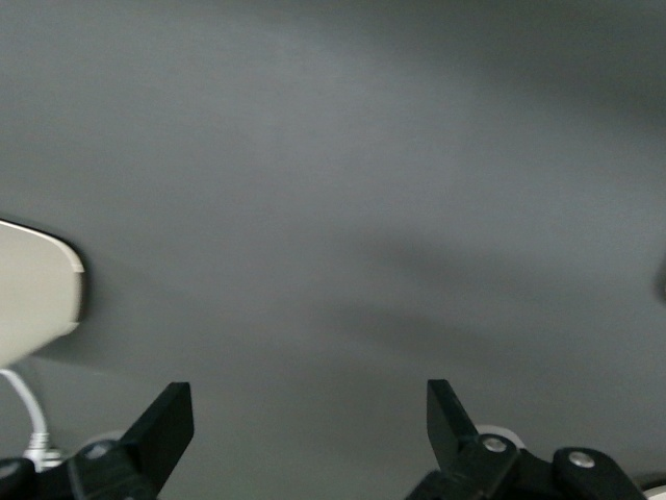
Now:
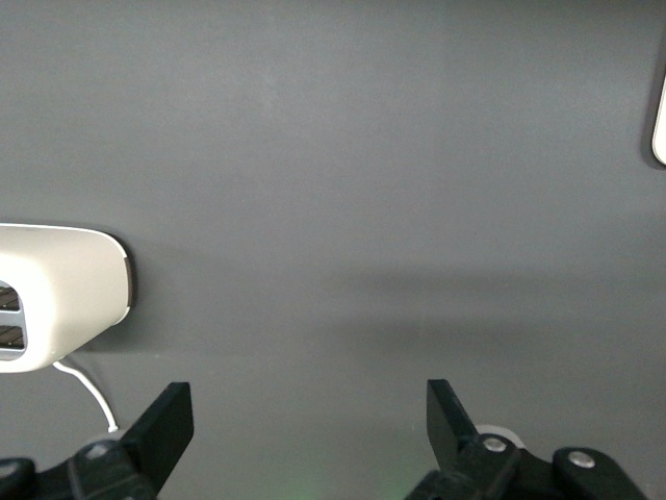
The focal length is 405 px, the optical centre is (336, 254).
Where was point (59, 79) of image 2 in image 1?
[41, 69]
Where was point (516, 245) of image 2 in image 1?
[496, 350]
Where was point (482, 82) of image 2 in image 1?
[498, 174]
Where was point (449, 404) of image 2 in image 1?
on the gripper
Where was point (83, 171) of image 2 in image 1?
[52, 171]
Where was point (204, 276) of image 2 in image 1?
[161, 307]
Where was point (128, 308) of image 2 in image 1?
[77, 321]
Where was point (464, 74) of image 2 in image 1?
[481, 161]
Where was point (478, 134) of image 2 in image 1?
[481, 228]
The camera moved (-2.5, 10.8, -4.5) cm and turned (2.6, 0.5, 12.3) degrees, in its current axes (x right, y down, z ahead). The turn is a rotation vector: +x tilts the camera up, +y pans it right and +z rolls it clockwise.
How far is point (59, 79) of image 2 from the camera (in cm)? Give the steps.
Match in image 1: (41, 69)
Lens distortion: small
With the camera's turn undone = (41, 69) rotated by (-2.6, -0.5, -12.3) degrees = (10, 156)
Shift in y = 156 - 79 = 77 px
Pixels from centre = 156 - 254 = -98 px
Depth = (focal length * move down - pixels from centre * move ahead) / shift = (405 * 10.8 - (-98) * (-4.5)) / 77 = (4374 - 441) / 77 = 3933 / 77 = 51.1 cm
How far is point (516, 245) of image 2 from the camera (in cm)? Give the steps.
Match in image 1: (496, 350)
Lens distortion: small
With the camera's turn undone = (496, 350) rotated by (-2.6, -0.5, -12.3) degrees = (512, 333)
Shift in y = 333 - 245 = 88 px
Pixels from centre = 333 - 254 = 79 px
Depth = (focal length * move down - pixels from centre * move ahead) / shift = (405 * 10.8 - 79 * (-4.5)) / 88 = (4374 - (-355.5)) / 88 = 4729.5 / 88 = 53.7 cm
